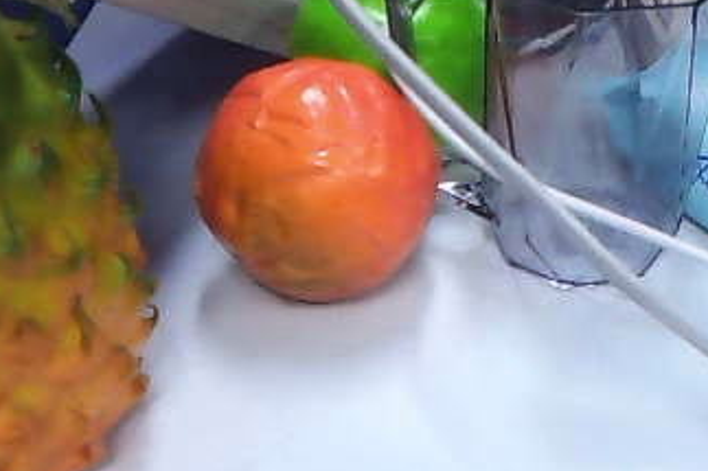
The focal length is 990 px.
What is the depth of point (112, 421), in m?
0.272
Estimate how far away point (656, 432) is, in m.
0.283
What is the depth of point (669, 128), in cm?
30.6
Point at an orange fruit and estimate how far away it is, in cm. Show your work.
Location: (318, 163)
Edges: (233, 91), (403, 262)
Size in pixels = sqrt((403 - 233)^2 + (262 - 91)^2) = 241 px
Physical size ≈ 7.4 cm
Distance from the camera = focal length * physical size / size in pixels = 990 * 7.4 / 241 = 30.4 cm
